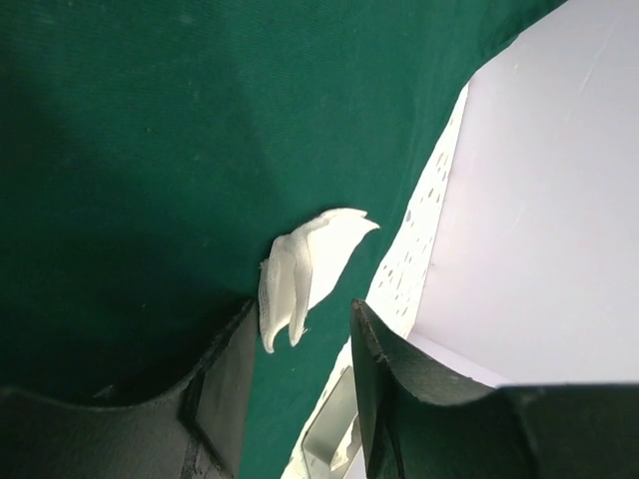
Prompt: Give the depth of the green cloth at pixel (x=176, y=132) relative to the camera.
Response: Approx. 8.6 centimetres.

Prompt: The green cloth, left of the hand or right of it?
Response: Left.

